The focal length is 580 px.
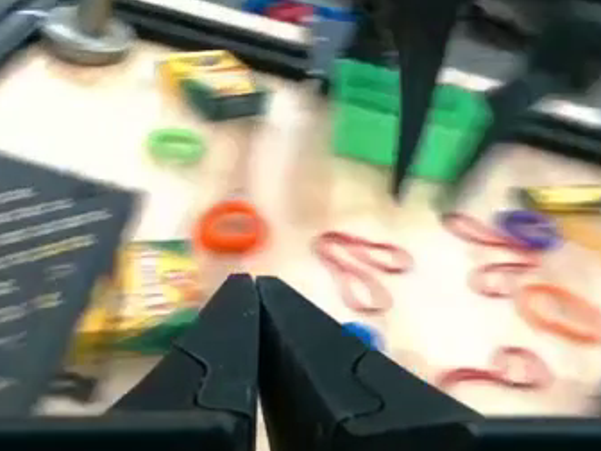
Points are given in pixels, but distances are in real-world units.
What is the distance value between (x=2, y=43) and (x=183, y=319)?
1.307 ft

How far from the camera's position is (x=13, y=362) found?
16.0 centimetres

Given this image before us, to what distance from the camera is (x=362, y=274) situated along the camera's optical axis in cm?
45.7

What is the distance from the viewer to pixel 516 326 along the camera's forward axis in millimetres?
463

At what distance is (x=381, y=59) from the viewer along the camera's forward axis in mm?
668

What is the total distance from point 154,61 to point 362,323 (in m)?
0.391

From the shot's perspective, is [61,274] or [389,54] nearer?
[61,274]

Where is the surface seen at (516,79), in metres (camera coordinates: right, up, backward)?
(0.072, 0.050, -0.210)

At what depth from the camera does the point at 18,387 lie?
6.09 inches

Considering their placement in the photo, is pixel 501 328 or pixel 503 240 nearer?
pixel 501 328

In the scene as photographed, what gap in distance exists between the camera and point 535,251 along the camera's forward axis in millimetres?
553

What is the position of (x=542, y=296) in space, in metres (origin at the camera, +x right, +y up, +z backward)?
(0.190, -0.056, -0.504)

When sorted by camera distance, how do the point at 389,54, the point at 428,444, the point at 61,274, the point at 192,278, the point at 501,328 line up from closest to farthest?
the point at 428,444, the point at 61,274, the point at 192,278, the point at 501,328, the point at 389,54

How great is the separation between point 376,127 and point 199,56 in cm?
20.4

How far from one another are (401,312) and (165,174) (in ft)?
0.711

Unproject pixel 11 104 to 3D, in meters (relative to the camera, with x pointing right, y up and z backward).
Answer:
(-0.262, 0.110, -0.489)

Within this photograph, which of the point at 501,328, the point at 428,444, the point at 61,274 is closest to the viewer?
the point at 428,444

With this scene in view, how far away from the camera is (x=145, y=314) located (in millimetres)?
327

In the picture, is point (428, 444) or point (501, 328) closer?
point (428, 444)

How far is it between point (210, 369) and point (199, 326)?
0.014m

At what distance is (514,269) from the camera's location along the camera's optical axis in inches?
20.53

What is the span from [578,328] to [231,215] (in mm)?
279

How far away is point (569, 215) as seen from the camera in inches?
24.41
